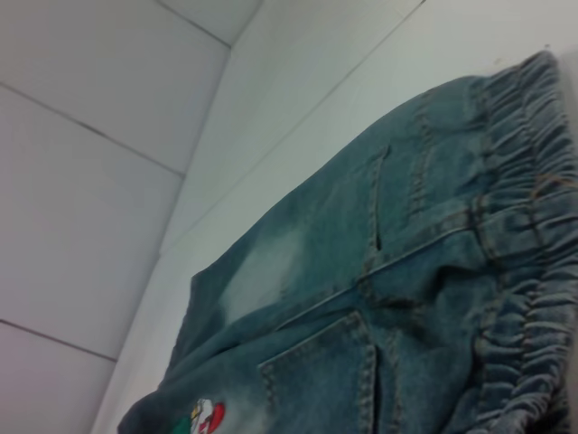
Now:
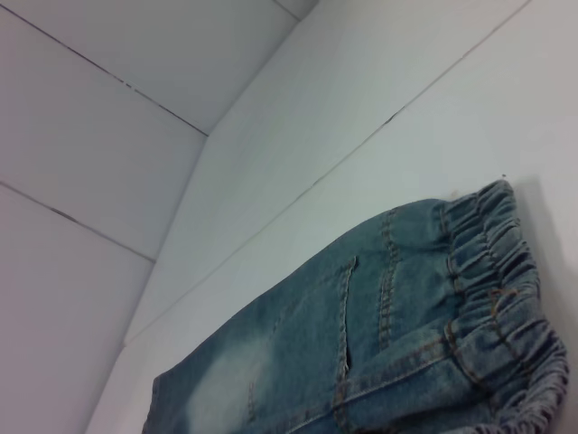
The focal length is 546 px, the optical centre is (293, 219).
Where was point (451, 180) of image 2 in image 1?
[490, 59]
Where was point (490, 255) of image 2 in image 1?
[527, 130]
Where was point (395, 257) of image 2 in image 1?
[429, 141]
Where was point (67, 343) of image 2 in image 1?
[107, 249]
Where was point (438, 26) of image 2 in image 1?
out of view
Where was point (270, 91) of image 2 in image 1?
out of view
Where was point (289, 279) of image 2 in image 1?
[319, 175]
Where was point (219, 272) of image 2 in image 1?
[249, 177]
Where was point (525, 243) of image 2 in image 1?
[564, 116]
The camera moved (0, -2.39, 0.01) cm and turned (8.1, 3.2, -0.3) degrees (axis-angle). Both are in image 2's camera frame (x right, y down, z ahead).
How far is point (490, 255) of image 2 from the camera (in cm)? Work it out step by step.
Same point in image 1: (527, 130)
Lens distortion: small
Without the rotation = (527, 130) rotated by (-8.1, -3.2, 0.3) degrees = (489, 210)
Disparity in y = 210 − 255 = -45 px
Pixels from centre = 210 − 219 = -9 px
Depth = (focal length × move down − pixels from centre × move ahead) ÷ disparity = (546 × (-2.39) − (-9) × 0.01) ÷ (-45) = (-1304.94 − (-0.09)) ÷ (-45) = -1304.85 ÷ (-45) = 29.0 cm
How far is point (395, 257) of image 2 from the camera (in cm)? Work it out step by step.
Same point in image 1: (429, 141)
Lens distortion: small
Without the rotation = (429, 141) rotated by (-8.1, -3.2, 0.3) degrees = (396, 220)
Disparity in y = 220 − 257 = -37 px
Pixels from centre = 220 − 219 = 1 px
Depth = (focal length × move down − pixels from centre × move ahead) ÷ disparity = (546 × (-2.39) − 1 × 0.01) ÷ (-37) = (-1304.94 − 0.01) ÷ (-37) = -1304.95 ÷ (-37) = 35.3 cm
